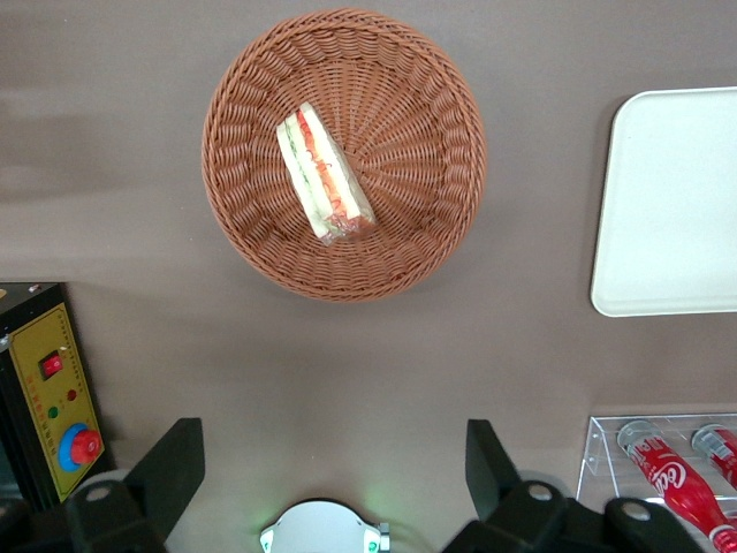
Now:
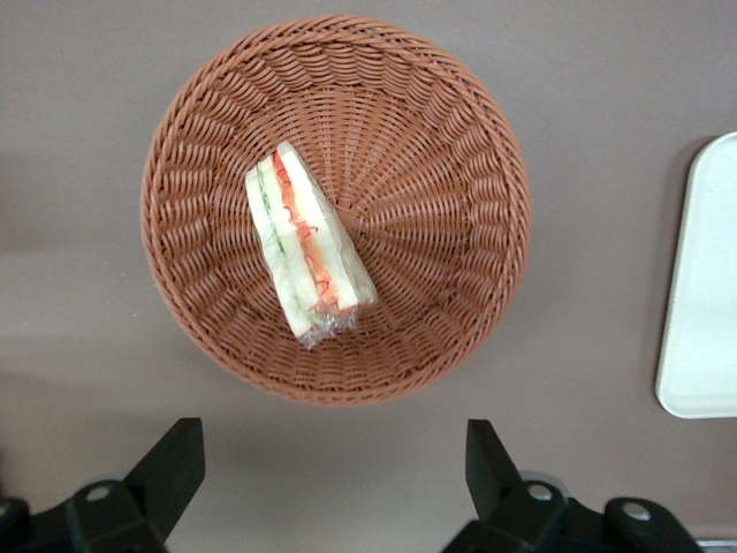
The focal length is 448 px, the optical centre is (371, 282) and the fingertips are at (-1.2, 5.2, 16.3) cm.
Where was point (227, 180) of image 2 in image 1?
[262, 132]
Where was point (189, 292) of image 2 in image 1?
[236, 217]
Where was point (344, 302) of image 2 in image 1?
[351, 214]
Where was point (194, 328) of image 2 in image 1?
[240, 243]
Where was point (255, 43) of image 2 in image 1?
[284, 29]
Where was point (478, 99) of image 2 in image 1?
[446, 69]
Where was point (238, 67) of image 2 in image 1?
[272, 47]
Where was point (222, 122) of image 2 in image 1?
[259, 88]
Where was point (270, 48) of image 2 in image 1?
[295, 33]
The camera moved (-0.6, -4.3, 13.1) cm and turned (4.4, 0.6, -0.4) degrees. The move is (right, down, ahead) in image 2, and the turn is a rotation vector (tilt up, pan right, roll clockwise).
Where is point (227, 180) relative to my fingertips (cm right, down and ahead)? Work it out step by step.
In image 1: (262, 132)
Lens distortion: small
With the camera's turn undone = (262, 132) rotated by (-4.4, -0.6, 0.4) degrees = (260, 168)
Parallax in x = 260 - 227 = 33 px
Pixels from centre = 260 - 371 = -111 px
Depth = (focal length × move right - pixels from centre × move ahead) / parallax = (448 × (-0.6) - (-111) × 13.1) / 33 = (-268.8 - (-1454.1)) / 33 = 1185.3 / 33 = 35.9 cm
Right of the camera = (x - centre x) × depth / focal length = (227 - 371) × 35.9 / 448 = -11.5 cm
Down from the camera = (y - centre y) × depth / focal length = (180 - 282) × 35.9 / 448 = -8.2 cm
Offset = (right, down, depth) - fingertips = (-11.5, -8.2, 35.9) - (-1.2, 5.2, 16.3) = (-10.3, -13.4, 19.6) cm
If I closed now, would that point be between the fingertips? no
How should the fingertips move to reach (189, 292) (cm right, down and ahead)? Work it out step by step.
In image 1: (236, 217)
Lens distortion: small
With the camera's turn undone = (236, 217) rotated by (-4.4, -0.6, 0.4) degrees = (232, 251)
Parallax in x = 232 - 189 = 43 px
Pixels from centre = 232 - 371 = -139 px
Depth = (focal length × move right - pixels from centre × move ahead) / parallax = (448 × (-0.6) - (-139) × 13.1) / 43 = (-268.8 - (-1820.9)) / 43 = 1552.1 / 43 = 36.1 cm
Right of the camera = (x - centre x) × depth / focal length = (189 - 371) × 36.1 / 448 = -14.7 cm
Down from the camera = (y - centre y) × depth / focal length = (292 - 282) × 36.1 / 448 = 0.8 cm
Offset = (right, down, depth) - fingertips = (-14.7, 0.8, 36.1) - (-1.2, 5.2, 16.3) = (-13.5, -4.4, 19.8) cm
If I closed now, would that point be between the fingertips? no
